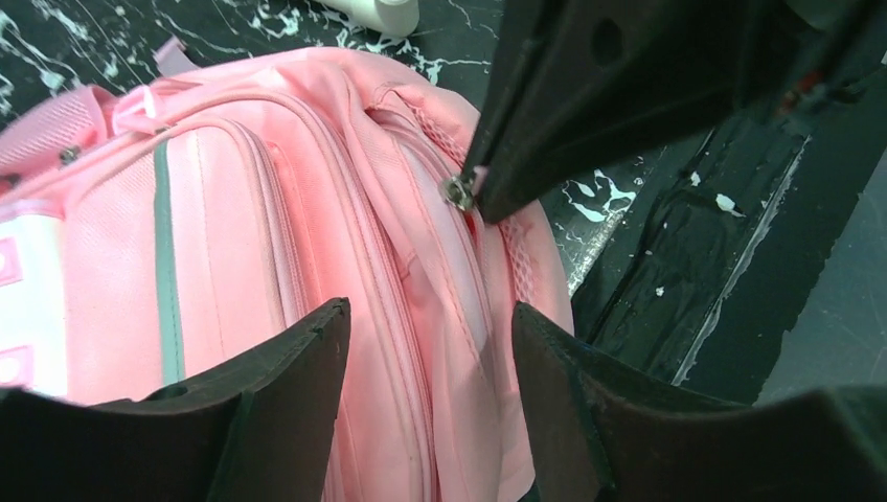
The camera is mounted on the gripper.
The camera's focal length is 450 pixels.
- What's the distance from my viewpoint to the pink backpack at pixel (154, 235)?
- 20.2cm.
